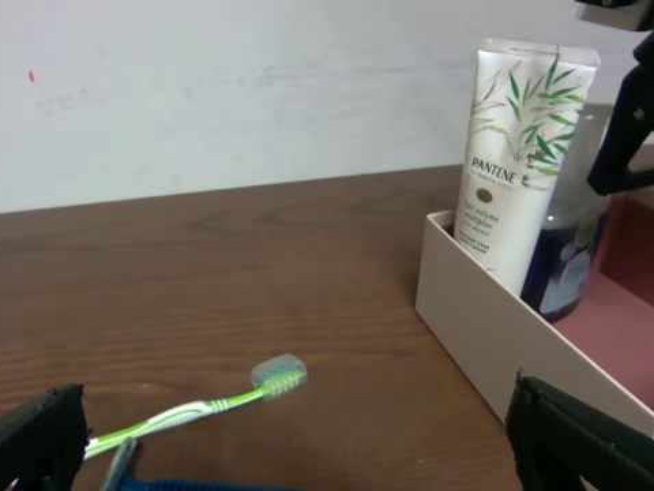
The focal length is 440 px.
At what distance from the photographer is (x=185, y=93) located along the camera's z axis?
0.54m

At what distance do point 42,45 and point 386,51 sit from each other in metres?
0.41

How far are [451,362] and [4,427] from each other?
316 millimetres

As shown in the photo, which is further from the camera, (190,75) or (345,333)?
(190,75)

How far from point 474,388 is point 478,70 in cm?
21.1

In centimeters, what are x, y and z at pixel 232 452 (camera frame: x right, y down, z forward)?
(-6.0, 12.9, 27.1)

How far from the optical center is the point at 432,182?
63.0cm

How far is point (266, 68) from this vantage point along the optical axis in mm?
545

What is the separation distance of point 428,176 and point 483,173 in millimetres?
366

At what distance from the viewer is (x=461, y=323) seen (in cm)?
32.0

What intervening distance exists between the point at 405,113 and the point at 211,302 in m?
0.38

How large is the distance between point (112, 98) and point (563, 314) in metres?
0.53

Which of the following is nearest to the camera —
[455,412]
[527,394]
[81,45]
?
[527,394]

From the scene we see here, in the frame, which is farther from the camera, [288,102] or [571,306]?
[288,102]

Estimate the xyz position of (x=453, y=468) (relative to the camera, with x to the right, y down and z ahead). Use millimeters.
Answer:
(74, 132, 267)

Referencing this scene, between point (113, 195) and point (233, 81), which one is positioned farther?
point (113, 195)

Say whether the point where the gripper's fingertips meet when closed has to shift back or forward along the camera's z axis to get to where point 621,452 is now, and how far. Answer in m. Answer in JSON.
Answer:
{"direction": "back", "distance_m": 0.031}

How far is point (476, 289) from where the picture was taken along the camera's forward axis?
29.4 cm

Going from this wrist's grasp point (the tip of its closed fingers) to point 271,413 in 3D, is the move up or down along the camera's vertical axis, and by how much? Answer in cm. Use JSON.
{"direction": "down", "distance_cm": 8.0}

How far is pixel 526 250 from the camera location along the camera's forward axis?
0.982 ft

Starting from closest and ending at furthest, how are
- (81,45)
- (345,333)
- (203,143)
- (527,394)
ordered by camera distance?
(527,394), (345,333), (81,45), (203,143)

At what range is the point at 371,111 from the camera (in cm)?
60.3

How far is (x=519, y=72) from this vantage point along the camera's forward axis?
0.25m

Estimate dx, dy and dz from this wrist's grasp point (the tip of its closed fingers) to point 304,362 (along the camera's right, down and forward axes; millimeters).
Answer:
(-9, 55, 244)

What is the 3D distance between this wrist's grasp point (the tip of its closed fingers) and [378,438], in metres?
0.21

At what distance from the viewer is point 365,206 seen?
56.4cm

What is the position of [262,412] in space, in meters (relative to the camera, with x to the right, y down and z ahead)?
(-0.045, 0.114, 0.298)
